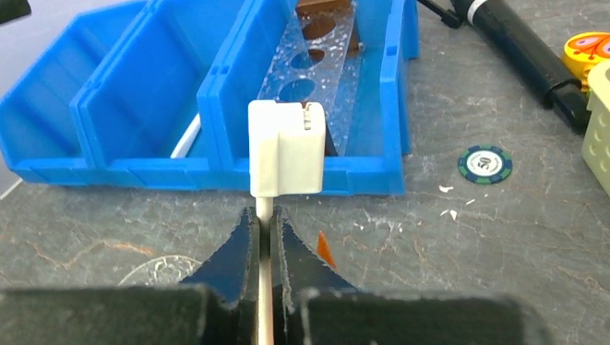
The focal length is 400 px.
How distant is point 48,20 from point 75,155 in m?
0.218

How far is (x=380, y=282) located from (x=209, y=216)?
0.585 feet

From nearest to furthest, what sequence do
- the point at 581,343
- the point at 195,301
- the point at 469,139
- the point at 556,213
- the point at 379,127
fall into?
the point at 195,301, the point at 581,343, the point at 556,213, the point at 469,139, the point at 379,127

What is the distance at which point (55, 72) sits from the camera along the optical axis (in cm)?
49.2

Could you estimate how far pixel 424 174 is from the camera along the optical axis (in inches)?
13.95

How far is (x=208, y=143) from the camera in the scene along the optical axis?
340 millimetres

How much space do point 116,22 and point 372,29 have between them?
338 millimetres

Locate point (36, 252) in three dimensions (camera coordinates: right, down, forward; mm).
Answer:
(-305, 91, 427)

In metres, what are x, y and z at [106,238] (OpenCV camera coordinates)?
(-0.212, 0.071, 0.409)

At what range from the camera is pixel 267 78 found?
38.2 centimetres

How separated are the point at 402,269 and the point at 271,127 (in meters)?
0.233

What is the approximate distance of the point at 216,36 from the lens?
506 millimetres

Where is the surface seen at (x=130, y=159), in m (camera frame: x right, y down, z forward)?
(-0.178, -0.014, 0.392)

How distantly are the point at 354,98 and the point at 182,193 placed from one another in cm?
20.8

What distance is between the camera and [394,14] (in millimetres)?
317

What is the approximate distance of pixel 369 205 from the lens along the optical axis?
0.351m

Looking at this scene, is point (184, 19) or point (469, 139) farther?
point (184, 19)

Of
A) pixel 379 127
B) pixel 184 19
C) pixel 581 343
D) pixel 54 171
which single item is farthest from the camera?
pixel 184 19

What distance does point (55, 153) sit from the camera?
1.612 ft

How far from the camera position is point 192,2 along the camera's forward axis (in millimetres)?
472

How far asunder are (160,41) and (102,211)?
8.42 inches

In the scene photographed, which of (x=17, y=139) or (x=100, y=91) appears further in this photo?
(x=17, y=139)
